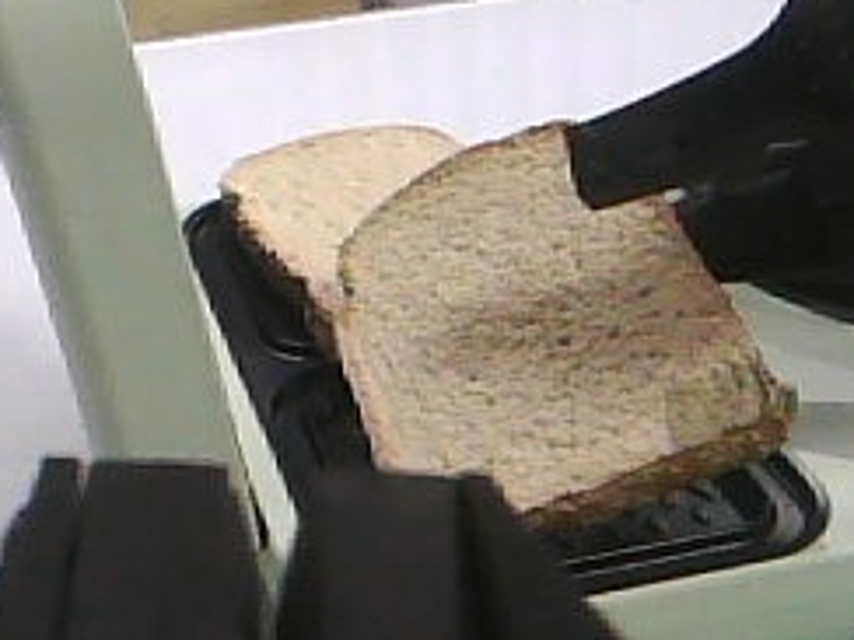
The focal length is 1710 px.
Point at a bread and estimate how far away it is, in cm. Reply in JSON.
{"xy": [533, 340], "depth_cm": 46.5}
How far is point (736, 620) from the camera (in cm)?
43.7
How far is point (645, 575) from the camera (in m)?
0.43
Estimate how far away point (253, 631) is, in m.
0.10
